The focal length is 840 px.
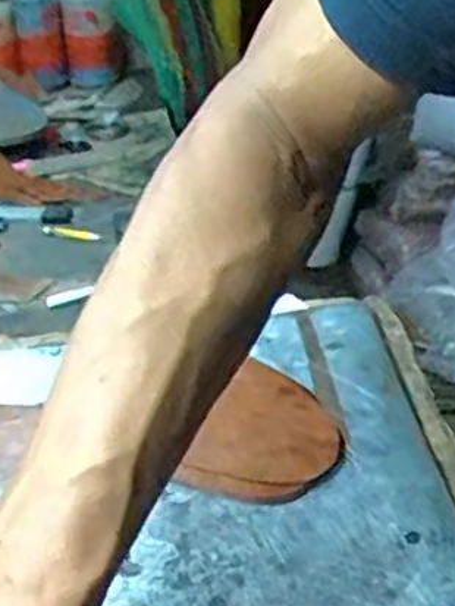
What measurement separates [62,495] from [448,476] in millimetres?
271

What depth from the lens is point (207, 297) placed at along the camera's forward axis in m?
0.33

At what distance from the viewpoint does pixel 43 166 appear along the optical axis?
965mm

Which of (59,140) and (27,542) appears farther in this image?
(59,140)

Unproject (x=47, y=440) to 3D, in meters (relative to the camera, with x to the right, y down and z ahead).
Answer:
(-0.067, 0.051, 0.309)

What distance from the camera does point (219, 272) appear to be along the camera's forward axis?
1.092 feet

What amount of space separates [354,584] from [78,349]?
0.658 feet

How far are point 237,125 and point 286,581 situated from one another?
0.23 meters

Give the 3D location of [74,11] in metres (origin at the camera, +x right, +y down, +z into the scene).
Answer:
(-0.210, -0.399, 1.134)

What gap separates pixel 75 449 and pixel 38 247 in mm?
502

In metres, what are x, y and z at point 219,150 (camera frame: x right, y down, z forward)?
(-0.003, -0.062, 0.343)

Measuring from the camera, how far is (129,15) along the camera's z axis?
3.944 ft

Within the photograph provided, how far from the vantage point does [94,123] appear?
1.07 metres

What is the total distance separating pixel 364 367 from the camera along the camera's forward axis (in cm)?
55.3

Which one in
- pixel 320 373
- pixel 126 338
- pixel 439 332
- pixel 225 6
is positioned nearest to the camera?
pixel 126 338

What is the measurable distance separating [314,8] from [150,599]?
0.954 ft

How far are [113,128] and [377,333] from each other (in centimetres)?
59.4

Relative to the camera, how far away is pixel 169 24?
4.145 feet

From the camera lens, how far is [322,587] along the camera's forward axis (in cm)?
43.0

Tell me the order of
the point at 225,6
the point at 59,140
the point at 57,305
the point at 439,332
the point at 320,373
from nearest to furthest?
the point at 320,373
the point at 57,305
the point at 59,140
the point at 225,6
the point at 439,332

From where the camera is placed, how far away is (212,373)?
34.0cm

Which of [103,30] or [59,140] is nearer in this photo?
[59,140]

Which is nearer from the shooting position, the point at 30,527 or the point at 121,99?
the point at 30,527
